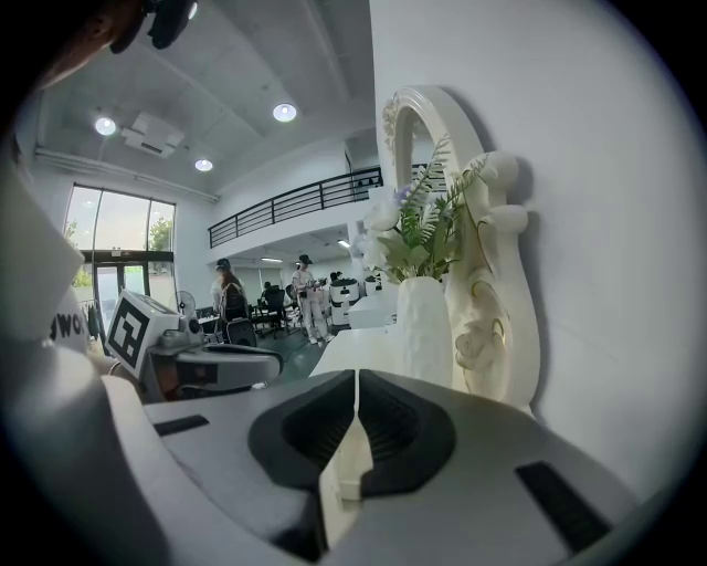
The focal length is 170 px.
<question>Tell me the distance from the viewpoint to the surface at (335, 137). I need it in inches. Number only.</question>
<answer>148.6</answer>
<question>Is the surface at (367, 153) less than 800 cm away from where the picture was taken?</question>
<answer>yes</answer>
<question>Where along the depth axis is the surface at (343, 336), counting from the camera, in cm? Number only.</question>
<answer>90.0</answer>
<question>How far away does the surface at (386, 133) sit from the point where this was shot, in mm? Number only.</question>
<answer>479</answer>
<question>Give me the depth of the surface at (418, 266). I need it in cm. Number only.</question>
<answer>18.1</answer>
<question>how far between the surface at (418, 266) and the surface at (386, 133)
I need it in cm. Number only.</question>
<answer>60.5</answer>
